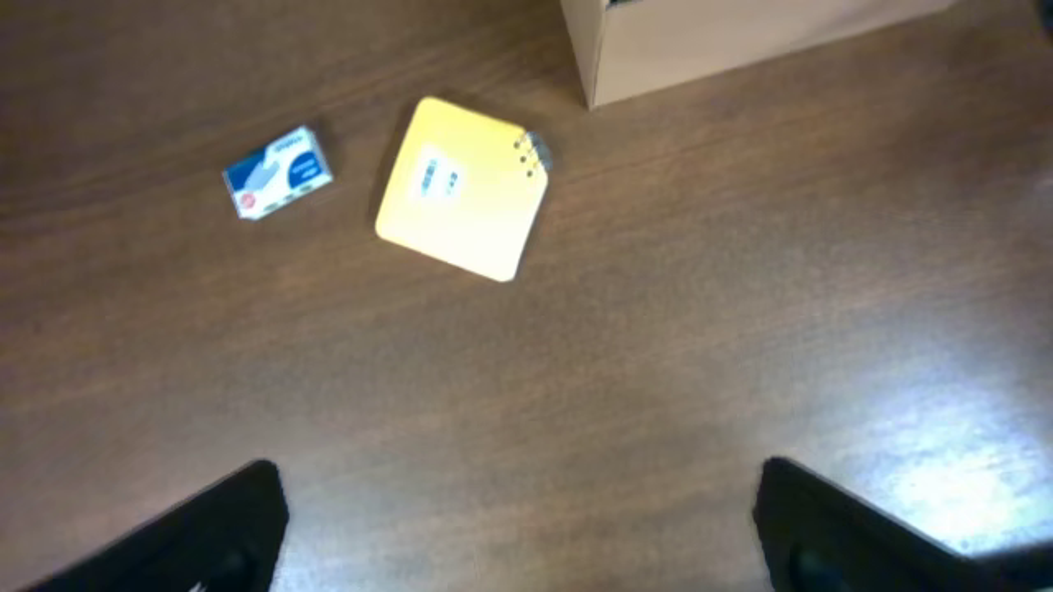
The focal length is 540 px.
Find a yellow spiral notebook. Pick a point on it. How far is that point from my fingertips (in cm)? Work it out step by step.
Where the fingertips would meet: pixel (523, 486), depth ≈ 9.5 cm
Yellow spiral notebook: pixel (469, 173), depth ≈ 28.2 cm
Forward = object depth − fingertip depth = 28.2 − 9.5 = 18.7 cm
Right of the fingertips ≈ -3.0 cm
Down from the fingertips ≈ -9.9 cm
Straight-line distance = √(forward² + right² + down²) = √(18.7² + (-3.0)² + (-9.9)²) = 21.4 cm
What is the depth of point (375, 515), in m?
0.302
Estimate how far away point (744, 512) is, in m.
0.287
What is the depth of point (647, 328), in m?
0.290
